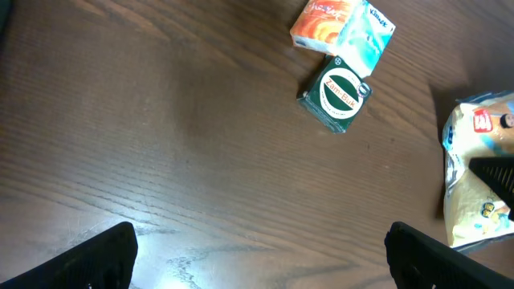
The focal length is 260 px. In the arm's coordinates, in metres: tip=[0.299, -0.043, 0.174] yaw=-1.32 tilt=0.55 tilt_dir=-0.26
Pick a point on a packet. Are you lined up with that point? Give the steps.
Packet: pixel (479, 127)
Where the gripper would land: (206, 180)
Offset right in the image ≈ 0.333 m
Offset up in the image ≈ 0.064 m
Image right, in the arm's axes = (cos(yaw), sin(yaw)) = (cos(-1.32), sin(-1.32)) = (0.248, -0.969)
Image up, in the arm's axes = (-sin(yaw), cos(yaw)) = (0.969, 0.248)
Move = offset right × image right + offset up × image up = 0.333 × (0.248, -0.969) + 0.064 × (0.969, 0.248) = (0.145, -0.307) m
New position = tip + move = (0.299, -0.043) + (0.145, -0.307) = (0.444, -0.350) m
Distance to move = √(0.145² + (-0.307)²) = 0.340 m
Lined up (within 0.02 m)? 0.340 ≥ 0.02, so no
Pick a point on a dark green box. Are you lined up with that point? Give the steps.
Dark green box: pixel (334, 97)
Where the gripper would land: (206, 180)
Offset right in the image ≈ 0.134 m
Offset up in the image ≈ 0.091 m
Image right, in the arm's axes = (cos(yaw), sin(yaw)) = (cos(-1.32), sin(-1.32)) = (0.248, -0.969)
Image up, in the arm's axes = (-sin(yaw), cos(yaw)) = (0.969, 0.248)
Move = offset right × image right + offset up × image up = 0.134 × (0.248, -0.969) + 0.091 × (0.969, 0.248) = (0.121, -0.107) m
New position = tip + move = (0.299, -0.043) + (0.121, -0.107) = (0.420, -0.150) m
Distance to move = √(0.121² + (-0.107)²) = 0.162 m
Lined up (within 0.02 m)? 0.162 ≥ 0.02, so no
